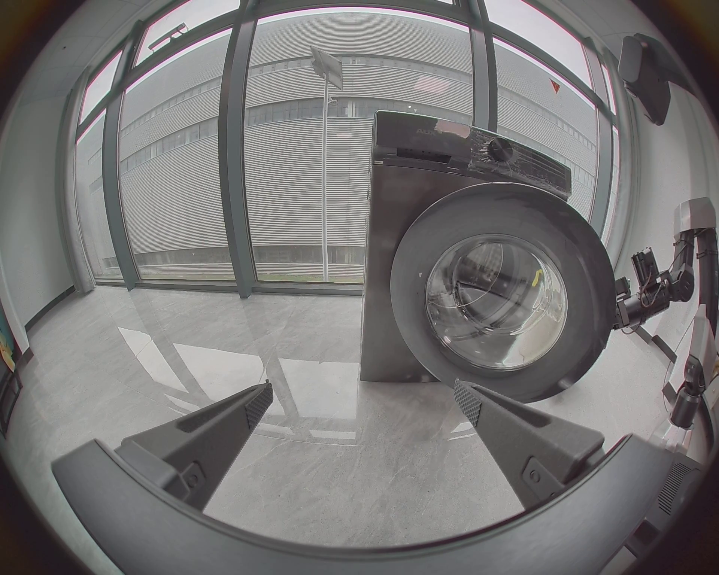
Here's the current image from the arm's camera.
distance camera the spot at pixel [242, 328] 37.6 inches
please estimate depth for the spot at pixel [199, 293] 49.4 inches
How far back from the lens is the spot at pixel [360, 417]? 22.9 inches
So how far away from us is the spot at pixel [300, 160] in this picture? 39.1 inches
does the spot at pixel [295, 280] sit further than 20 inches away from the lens yes
